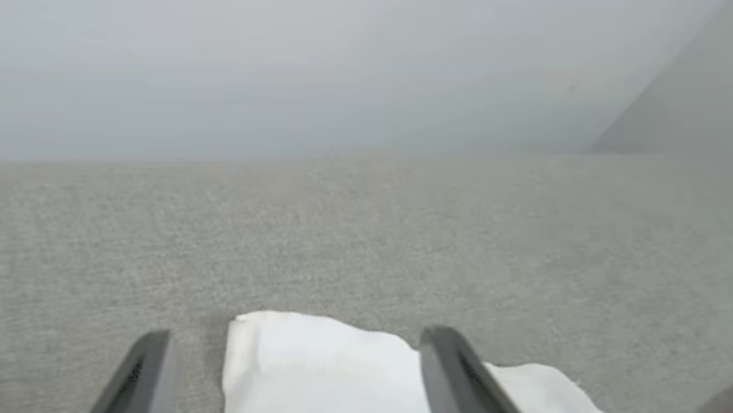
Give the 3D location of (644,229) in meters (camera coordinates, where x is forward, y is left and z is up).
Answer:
(0.408, -0.175, -0.015)

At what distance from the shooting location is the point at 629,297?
34.7 cm

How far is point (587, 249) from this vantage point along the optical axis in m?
0.366

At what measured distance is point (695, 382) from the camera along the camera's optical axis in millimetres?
314

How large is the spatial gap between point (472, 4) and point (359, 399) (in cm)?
30.3

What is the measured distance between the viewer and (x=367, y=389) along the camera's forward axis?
0.233m

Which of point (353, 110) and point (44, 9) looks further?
point (353, 110)

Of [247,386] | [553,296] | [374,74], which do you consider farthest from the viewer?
[374,74]

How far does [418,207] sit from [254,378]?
5.95 inches

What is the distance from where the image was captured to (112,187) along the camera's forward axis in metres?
0.273

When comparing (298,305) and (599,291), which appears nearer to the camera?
(298,305)

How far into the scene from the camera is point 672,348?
1.072 feet

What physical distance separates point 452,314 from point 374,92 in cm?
22.0

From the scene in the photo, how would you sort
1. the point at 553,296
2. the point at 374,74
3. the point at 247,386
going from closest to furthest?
the point at 247,386
the point at 553,296
the point at 374,74

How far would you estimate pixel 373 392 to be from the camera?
0.233m

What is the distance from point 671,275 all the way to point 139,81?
0.343m

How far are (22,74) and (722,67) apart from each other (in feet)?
1.875

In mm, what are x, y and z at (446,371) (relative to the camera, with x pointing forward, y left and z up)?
(93, -12, -25)

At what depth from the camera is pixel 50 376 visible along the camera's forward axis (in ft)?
0.647

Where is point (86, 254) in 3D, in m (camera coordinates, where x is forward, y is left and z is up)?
(0.240, 0.114, -0.019)

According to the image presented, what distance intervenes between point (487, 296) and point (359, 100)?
0.207 m

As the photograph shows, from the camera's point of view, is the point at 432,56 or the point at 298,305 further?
the point at 432,56

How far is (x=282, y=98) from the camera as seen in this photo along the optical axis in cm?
42.9
